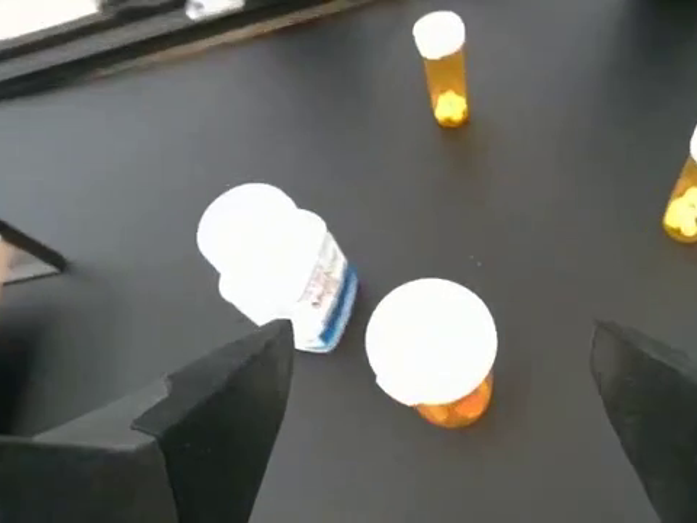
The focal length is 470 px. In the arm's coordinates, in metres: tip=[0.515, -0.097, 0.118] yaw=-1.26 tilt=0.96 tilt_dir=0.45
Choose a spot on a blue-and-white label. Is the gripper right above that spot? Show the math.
Blue-and-white label: at (327, 298)
Going straight down, the gripper lands at: (472, 458)
Error right in the image ~ -0.059 m
Error up in the image ~ 0.066 m
Image right, in the arm's axes = (cos(yaw), sin(yaw)) = (cos(-1.26), sin(-1.26)) = (0.306, -0.952)
Image up, in the arm's axes = (-sin(yaw), cos(yaw)) = (0.952, 0.306)
Move = error right * image right + error up * image up = -0.059 * (0.306, -0.952) + 0.066 * (0.952, 0.306) = (0.045, 0.076) m
New position = tip + move = (0.515, -0.097) + (0.045, 0.076) = (0.560, -0.021) m
Length of the move = sqrt(0.045**2 + 0.076**2) = 0.088 m
Lined up (within 0.02 m)? 0.088 >= 0.02, so no
